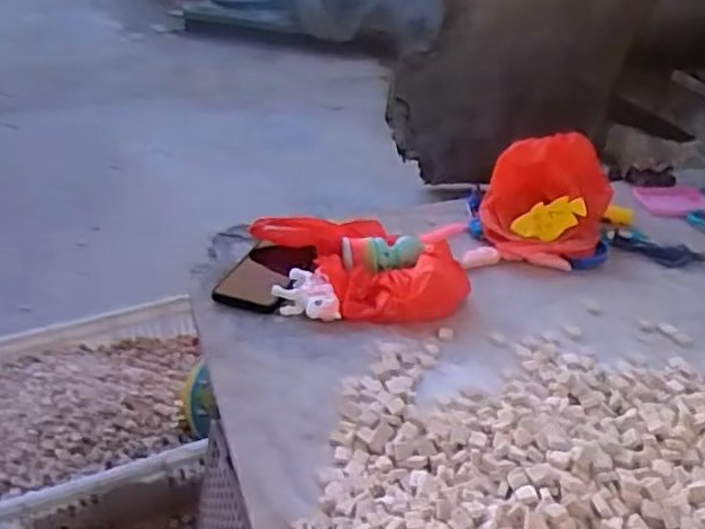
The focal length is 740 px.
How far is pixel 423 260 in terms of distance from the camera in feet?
2.972

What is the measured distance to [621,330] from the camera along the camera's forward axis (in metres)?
0.905

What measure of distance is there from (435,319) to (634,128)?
3.290 ft

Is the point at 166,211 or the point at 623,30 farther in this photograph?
the point at 166,211

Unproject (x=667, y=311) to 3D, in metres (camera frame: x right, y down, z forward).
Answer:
(0.400, 0.059, 0.931)

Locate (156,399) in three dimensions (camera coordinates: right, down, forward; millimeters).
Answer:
(-341, 234, 1291)

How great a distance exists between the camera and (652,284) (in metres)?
1.001

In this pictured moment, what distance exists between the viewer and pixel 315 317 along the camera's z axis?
2.853 ft

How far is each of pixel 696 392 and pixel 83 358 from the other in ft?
3.516

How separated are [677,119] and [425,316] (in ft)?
3.415

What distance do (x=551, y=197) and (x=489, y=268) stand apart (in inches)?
5.59

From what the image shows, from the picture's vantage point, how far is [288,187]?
245.2 cm

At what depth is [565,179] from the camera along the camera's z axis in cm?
104.9

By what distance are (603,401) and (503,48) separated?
108.5 centimetres

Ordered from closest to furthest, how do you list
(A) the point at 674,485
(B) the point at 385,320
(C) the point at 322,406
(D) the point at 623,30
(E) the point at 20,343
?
(A) the point at 674,485 < (C) the point at 322,406 < (B) the point at 385,320 < (E) the point at 20,343 < (D) the point at 623,30

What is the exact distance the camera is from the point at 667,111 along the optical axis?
1633 mm

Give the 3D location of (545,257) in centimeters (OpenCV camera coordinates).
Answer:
(27.3, -1.0, 103.4)

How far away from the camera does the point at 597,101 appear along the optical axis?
1718 millimetres

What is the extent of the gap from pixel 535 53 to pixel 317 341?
105.9cm

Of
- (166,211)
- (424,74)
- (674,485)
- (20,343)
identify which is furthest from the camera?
(166,211)

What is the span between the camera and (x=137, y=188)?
226.2cm

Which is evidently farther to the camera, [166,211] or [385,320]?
[166,211]

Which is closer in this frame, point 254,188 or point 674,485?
point 674,485
